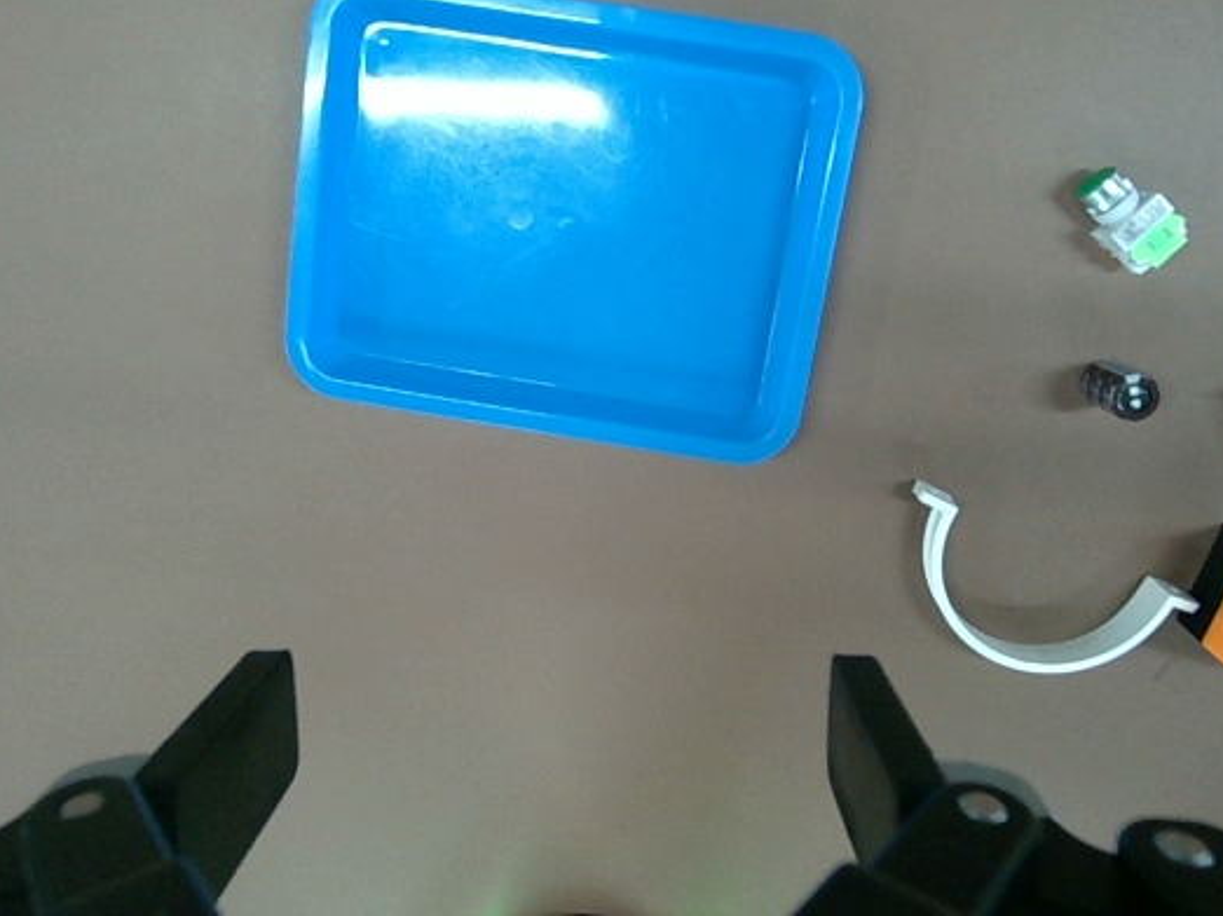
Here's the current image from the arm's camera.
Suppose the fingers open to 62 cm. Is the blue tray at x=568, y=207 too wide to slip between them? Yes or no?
no

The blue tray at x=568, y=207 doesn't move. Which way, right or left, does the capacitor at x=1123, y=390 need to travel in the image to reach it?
left

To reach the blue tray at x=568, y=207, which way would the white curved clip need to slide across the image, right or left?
left

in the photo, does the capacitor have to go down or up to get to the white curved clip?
down

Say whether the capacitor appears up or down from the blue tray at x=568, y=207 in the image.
down

